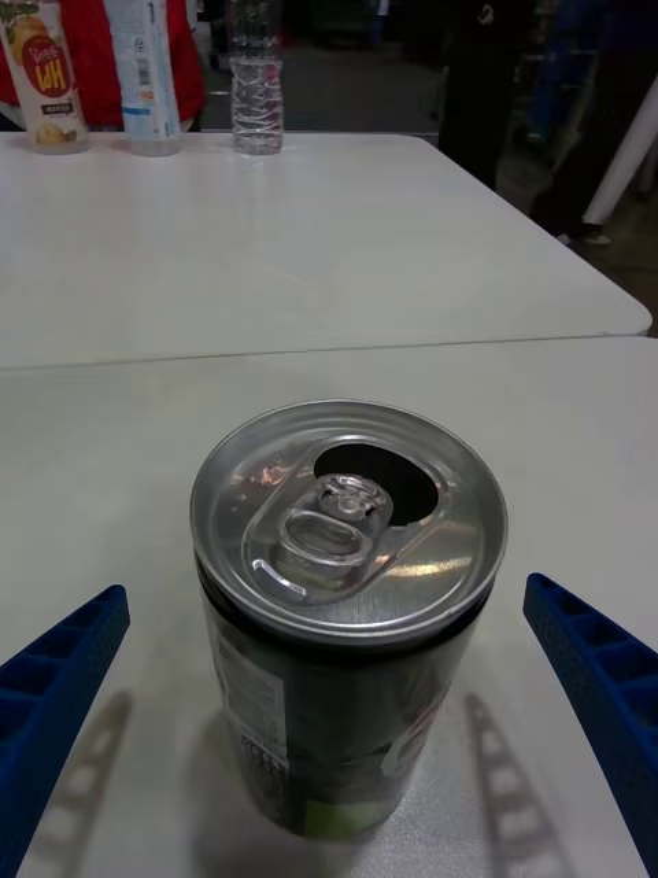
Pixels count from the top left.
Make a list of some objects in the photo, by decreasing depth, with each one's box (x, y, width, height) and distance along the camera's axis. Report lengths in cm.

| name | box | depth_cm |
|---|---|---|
| clear plastic bottle | [232, 58, 52, 97] | 62.8 |
| white plastic bottle | [104, 0, 77, 156] | 55.8 |
| bottle with red label | [0, 0, 88, 154] | 55.1 |
| open metal can | [191, 401, 316, 436] | 8.5 |

